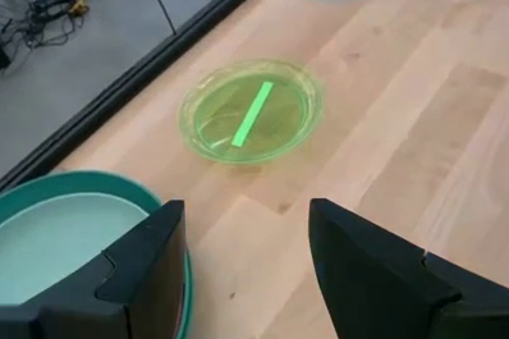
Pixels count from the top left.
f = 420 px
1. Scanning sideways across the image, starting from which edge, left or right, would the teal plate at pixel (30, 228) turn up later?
right
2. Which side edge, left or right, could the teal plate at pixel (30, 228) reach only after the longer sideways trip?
right
